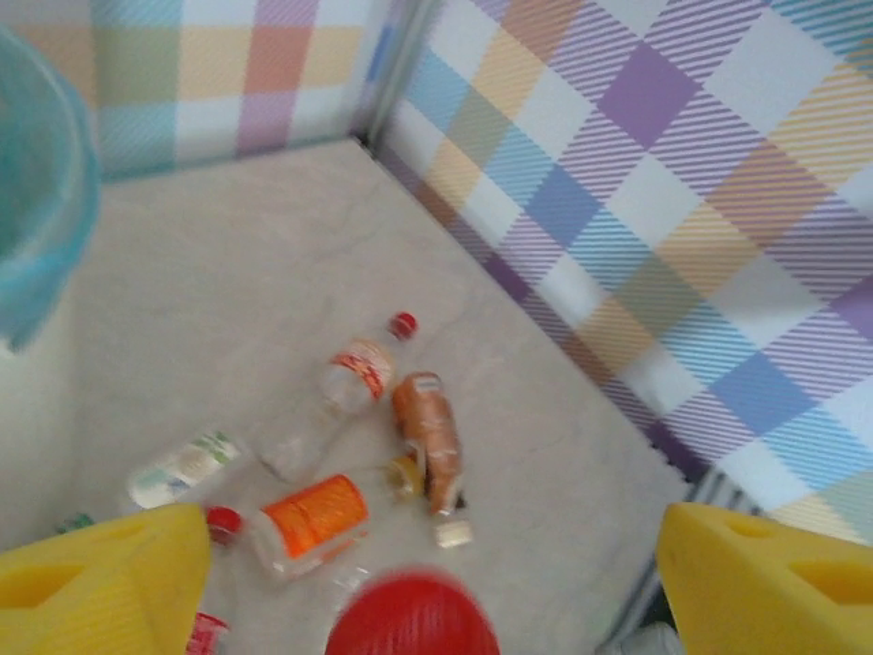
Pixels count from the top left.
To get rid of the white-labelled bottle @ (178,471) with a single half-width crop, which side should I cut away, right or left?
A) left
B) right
A) left
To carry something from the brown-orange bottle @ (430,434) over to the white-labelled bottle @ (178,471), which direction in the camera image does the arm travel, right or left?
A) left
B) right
A) left
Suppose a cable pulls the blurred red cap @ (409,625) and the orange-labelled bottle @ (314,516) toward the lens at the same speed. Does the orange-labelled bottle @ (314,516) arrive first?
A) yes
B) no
B) no
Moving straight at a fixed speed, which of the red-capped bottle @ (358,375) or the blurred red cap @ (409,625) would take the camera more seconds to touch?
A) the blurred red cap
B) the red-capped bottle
B) the red-capped bottle
